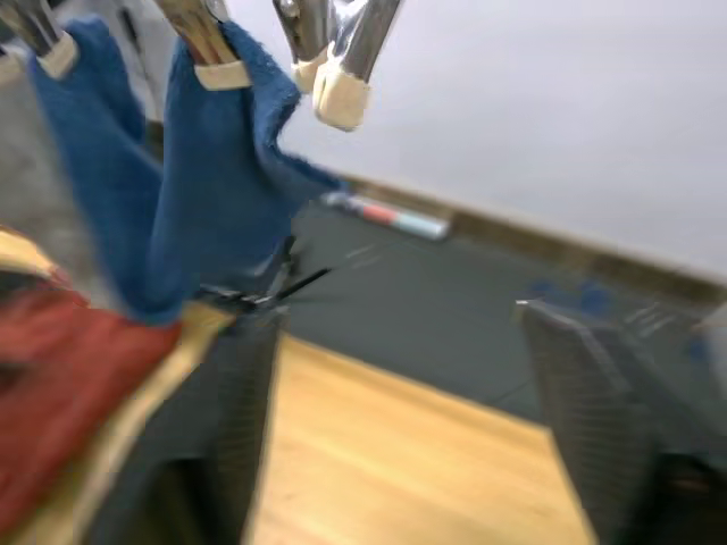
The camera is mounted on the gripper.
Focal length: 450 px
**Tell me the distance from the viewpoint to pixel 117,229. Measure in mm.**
~252 millimeters

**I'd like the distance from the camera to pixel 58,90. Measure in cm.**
~20.5 centimeters

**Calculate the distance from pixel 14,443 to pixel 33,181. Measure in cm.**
~15.9 centimeters

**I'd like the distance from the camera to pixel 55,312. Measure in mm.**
~326 millimeters

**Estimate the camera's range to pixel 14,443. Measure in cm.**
~26.2 centimeters

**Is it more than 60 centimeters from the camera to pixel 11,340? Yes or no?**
no

